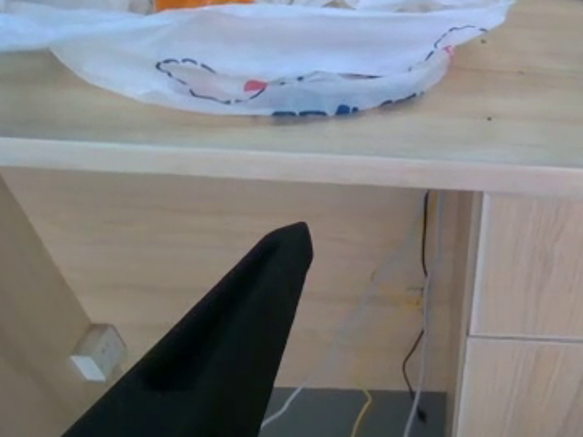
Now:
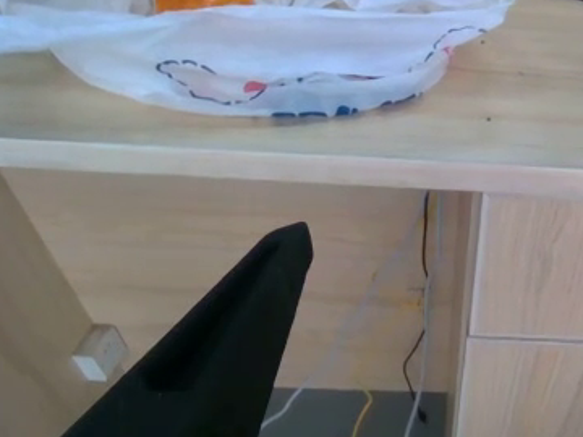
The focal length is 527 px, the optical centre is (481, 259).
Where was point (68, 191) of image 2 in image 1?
[67, 191]
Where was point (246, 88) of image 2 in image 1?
[247, 87]
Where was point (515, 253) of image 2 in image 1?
[516, 252]
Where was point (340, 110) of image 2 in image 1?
[341, 109]
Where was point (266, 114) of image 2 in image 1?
[266, 113]
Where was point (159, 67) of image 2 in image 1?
[159, 65]
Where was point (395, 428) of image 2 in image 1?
[395, 427]
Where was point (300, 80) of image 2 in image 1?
[300, 79]
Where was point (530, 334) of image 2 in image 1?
[530, 334]
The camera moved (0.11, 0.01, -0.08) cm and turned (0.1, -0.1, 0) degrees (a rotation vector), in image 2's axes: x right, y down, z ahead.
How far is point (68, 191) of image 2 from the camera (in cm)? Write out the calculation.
In image 1: (67, 191)
Lens distortion: too large to triangulate
Depth by eye ≈ 85.7 cm
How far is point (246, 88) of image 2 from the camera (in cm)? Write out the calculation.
In image 1: (247, 87)
Lens distortion: small
Without the rotation = (247, 87) rotated by (-0.1, 0.1, 0) degrees = (248, 88)
Shift in x = 248 - 246 = 2 px, too small to triangulate
Depth by eye ≈ 29.2 cm
